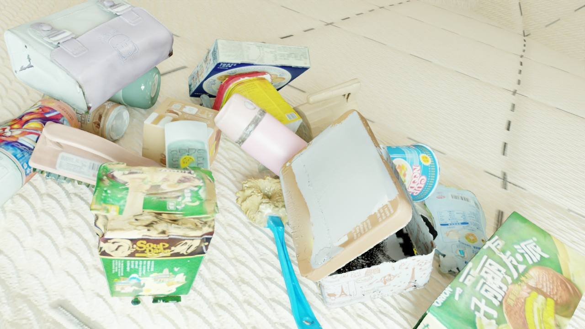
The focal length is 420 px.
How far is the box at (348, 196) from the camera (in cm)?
48.2
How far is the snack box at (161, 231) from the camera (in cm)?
44.1
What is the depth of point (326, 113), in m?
0.72
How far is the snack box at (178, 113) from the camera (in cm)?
63.0
